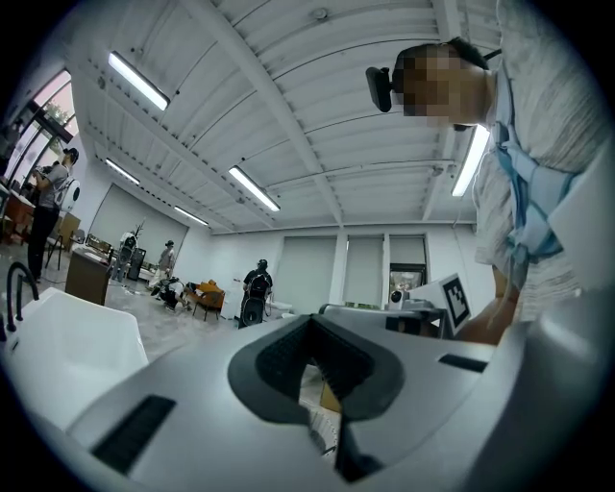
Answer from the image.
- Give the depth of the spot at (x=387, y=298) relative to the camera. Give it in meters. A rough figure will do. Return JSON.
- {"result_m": 2.46}
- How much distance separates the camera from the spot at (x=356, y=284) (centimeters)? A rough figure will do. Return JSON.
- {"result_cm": 291}
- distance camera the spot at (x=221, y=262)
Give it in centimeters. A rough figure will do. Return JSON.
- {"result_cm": 488}
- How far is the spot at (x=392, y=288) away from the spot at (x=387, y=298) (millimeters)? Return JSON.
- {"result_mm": 331}
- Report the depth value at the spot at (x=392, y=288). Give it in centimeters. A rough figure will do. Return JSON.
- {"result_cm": 268}
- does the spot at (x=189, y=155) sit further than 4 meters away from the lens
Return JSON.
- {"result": false}
